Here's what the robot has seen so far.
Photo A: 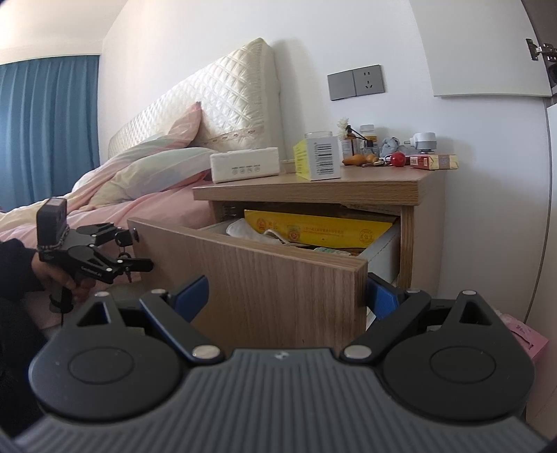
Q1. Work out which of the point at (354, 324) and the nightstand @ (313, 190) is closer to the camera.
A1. The point at (354, 324).

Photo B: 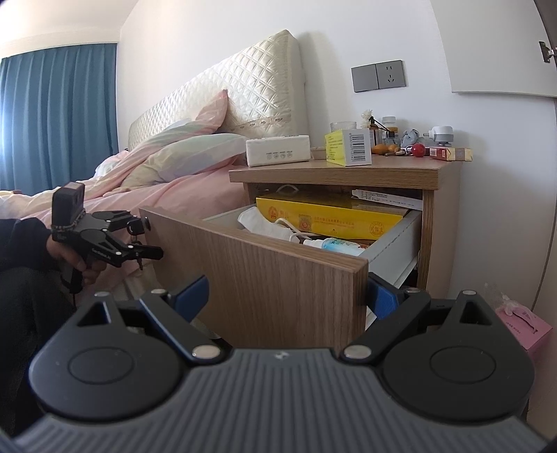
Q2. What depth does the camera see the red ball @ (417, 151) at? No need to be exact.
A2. 470 millimetres.

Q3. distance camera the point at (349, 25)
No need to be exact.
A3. 669 millimetres.

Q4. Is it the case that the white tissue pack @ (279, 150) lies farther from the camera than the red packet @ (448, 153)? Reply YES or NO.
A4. YES.

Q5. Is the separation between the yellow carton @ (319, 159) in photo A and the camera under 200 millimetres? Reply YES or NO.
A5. NO.

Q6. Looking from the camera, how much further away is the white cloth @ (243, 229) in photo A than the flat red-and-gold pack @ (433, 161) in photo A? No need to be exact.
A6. 111 millimetres.

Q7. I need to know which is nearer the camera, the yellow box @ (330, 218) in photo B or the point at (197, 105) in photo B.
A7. The yellow box @ (330, 218) in photo B.

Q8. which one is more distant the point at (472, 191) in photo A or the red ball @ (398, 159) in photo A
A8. The point at (472, 191) in photo A.

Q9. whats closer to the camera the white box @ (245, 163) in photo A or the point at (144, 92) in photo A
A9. The white box @ (245, 163) in photo A.

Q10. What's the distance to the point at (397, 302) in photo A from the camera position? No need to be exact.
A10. 87 millimetres.

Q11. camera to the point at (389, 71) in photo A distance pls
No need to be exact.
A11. 598 millimetres.

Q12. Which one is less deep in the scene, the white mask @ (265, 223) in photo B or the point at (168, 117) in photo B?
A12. The white mask @ (265, 223) in photo B.

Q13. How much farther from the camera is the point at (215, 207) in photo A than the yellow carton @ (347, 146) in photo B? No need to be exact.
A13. 160 millimetres.

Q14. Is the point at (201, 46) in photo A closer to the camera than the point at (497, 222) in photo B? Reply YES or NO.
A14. NO.

